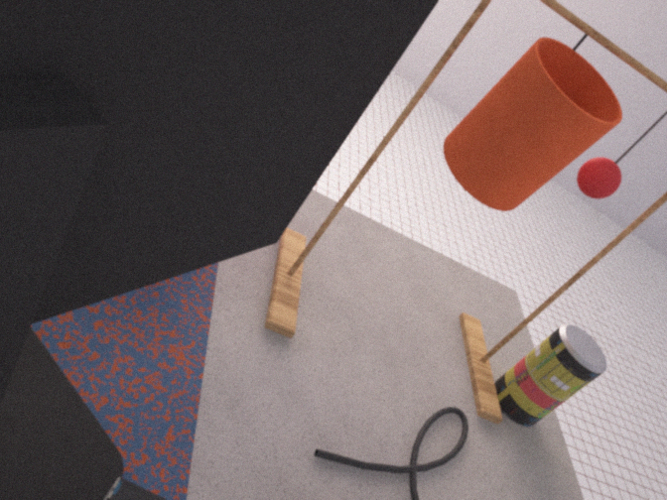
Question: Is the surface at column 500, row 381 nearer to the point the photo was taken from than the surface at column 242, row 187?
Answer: no

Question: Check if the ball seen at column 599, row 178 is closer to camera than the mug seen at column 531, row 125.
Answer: no

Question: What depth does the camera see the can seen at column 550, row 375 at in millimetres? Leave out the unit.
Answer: 646

